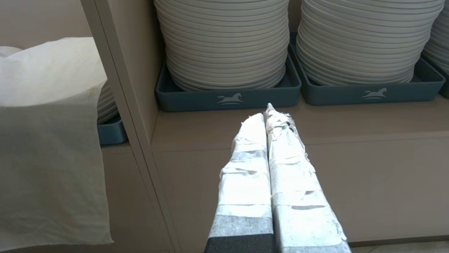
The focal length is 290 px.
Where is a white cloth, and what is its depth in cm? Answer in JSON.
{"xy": [29, 193], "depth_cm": 47.9}
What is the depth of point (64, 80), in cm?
45.9
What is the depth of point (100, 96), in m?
0.428
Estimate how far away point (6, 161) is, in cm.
44.3
